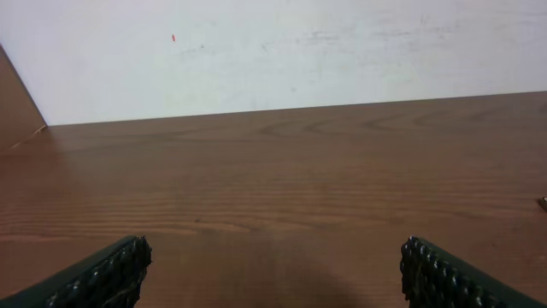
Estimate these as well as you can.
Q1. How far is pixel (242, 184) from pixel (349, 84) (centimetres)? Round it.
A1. approx 33 cm

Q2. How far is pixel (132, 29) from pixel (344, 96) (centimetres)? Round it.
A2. approx 45 cm

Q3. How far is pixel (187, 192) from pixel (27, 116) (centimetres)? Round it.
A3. approx 48 cm

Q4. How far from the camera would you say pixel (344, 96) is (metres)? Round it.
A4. It's roughly 0.59 m from the lens.

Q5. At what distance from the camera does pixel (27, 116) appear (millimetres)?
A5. 594 mm.

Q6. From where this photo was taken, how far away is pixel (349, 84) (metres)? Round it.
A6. The camera is 0.58 m from pixel (349, 84).

